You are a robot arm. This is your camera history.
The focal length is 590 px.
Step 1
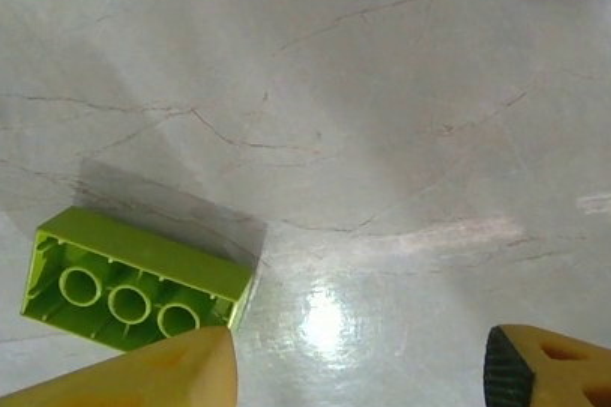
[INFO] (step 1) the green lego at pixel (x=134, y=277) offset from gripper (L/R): left: 68 mm
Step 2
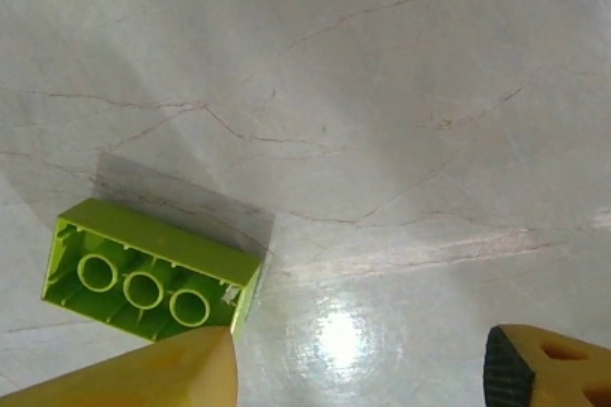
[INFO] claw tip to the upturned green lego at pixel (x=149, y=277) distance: 113 mm
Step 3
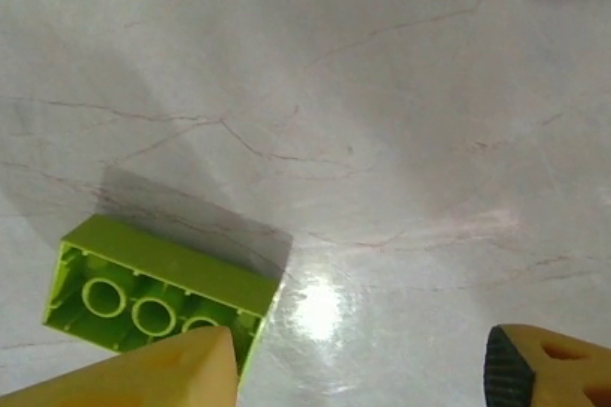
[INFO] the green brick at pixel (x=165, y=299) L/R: left
